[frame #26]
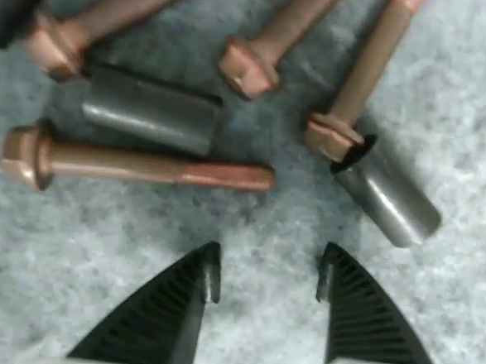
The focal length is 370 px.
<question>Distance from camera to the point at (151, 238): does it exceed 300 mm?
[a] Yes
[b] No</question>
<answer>b</answer>
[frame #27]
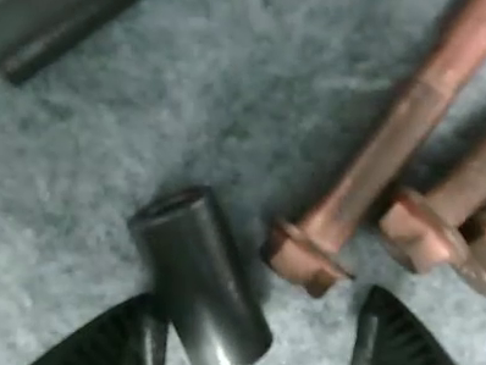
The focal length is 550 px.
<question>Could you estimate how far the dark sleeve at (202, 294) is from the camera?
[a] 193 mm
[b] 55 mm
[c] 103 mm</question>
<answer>c</answer>
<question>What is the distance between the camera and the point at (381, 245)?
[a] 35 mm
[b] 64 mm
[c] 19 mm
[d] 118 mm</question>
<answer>d</answer>
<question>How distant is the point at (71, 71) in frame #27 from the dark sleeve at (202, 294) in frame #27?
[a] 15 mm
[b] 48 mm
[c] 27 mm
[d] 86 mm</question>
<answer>b</answer>
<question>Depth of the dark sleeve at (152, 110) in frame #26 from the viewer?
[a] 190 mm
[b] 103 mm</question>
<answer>b</answer>
